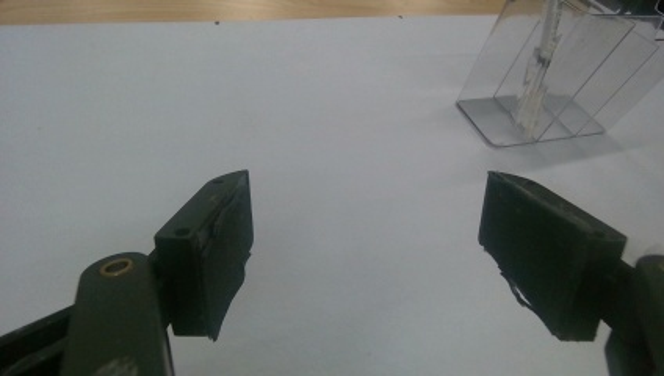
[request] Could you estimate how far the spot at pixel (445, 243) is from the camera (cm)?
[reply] about 19.6 centimetres
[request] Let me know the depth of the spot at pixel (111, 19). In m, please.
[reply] about 0.328 metres
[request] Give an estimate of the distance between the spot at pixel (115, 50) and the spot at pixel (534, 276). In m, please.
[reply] about 0.316 metres
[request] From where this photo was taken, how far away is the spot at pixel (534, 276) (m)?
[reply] about 0.079 metres
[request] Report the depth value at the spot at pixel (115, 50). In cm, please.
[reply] about 26.6 centimetres
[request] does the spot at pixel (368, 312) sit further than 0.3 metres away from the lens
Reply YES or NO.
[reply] NO
